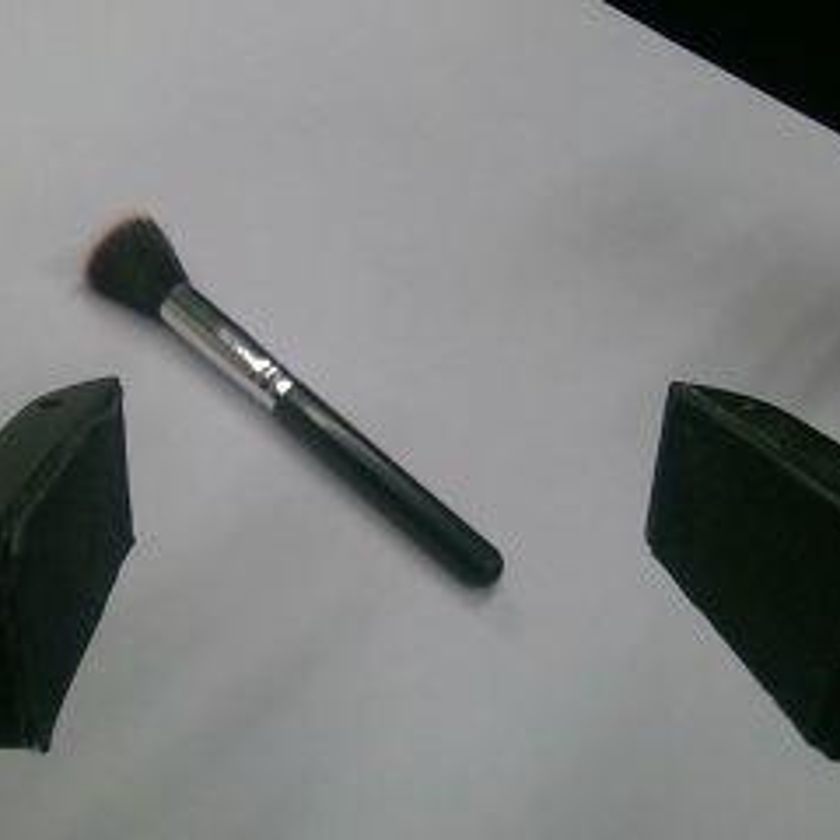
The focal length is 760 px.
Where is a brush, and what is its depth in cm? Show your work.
Pixel: (138, 274)
Edges: (105, 237), (466, 583)
Apparent span = sqrt((466 - 105)**2 + (583 - 237)**2) = 500 px
Real span ~ 14.4 cm
Depth = focal length * real span / apparent span = 760 * 14.4 / 500 = 21.9 cm
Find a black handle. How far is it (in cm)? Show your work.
Pixel: (323, 428)
Edges: (283, 394), (494, 579)
Apparent span = sqrt((494 - 283)**2 + (579 - 394)**2) = 281 px
Real span ~ 7.5 cm
Depth = focal length * real span / apparent span = 760 * 7.5 / 281 = 20.3 cm
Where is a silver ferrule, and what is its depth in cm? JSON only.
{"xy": [197, 323], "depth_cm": 22.2}
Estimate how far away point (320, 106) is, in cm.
33.4
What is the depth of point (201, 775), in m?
0.158
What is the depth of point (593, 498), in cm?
23.2
